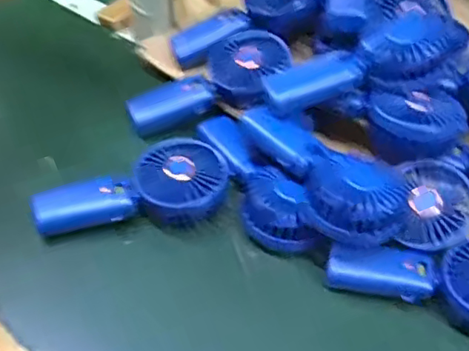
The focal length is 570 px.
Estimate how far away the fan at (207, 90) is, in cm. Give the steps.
Edge pixels: (139, 136), (285, 44)
Actual span: about 18.8 cm
Apparent span = sqrt((285 - 139)^2 + (136 - 44)^2) = 173 px
Distance = focal length * actual span / apparent span = 570 * 18.8 / 173 = 61.9 cm
